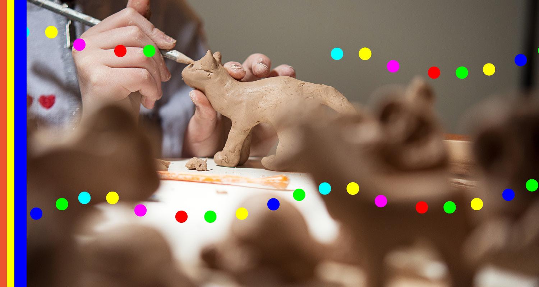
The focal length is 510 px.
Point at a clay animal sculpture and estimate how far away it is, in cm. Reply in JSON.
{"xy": [256, 105], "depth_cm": 41.5}
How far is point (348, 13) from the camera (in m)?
0.300
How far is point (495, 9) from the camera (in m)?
0.315
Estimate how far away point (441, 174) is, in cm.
22.3
